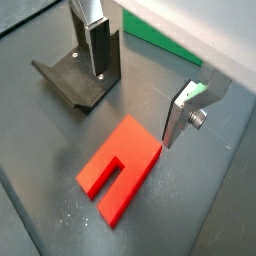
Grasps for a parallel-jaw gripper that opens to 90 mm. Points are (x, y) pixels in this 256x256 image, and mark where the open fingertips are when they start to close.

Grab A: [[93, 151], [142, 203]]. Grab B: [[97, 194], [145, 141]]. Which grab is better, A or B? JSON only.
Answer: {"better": "A", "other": "too_narrow"}

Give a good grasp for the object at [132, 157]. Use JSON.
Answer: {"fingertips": [[100, 145], [145, 195]]}

